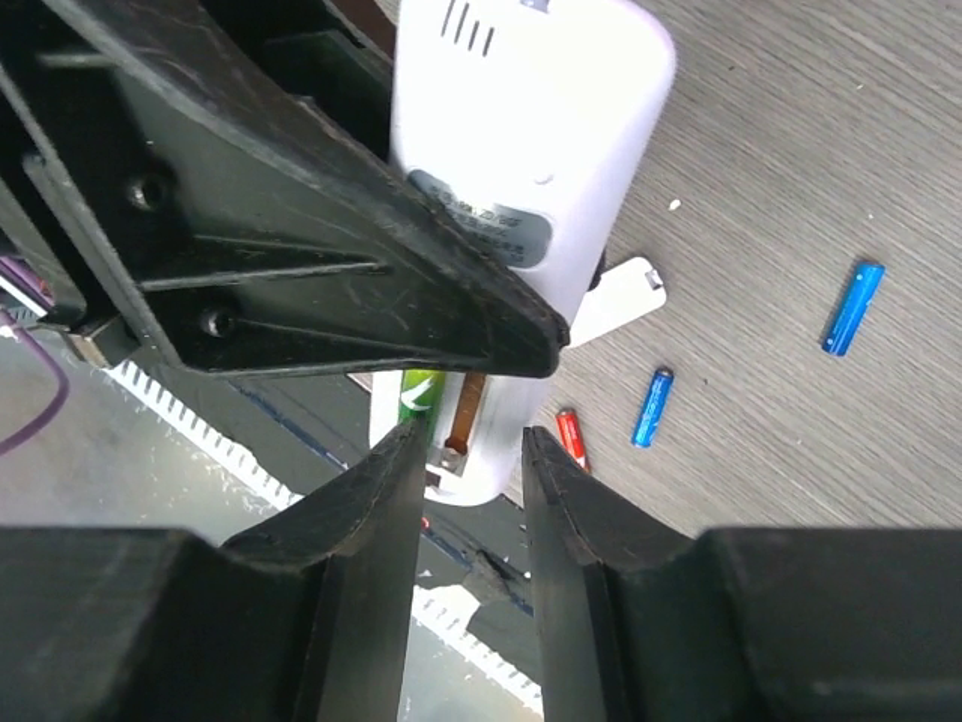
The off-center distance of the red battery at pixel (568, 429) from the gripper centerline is 2 inches right.
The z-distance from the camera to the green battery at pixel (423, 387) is 5 inches.
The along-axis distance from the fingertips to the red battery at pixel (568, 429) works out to 4 inches.
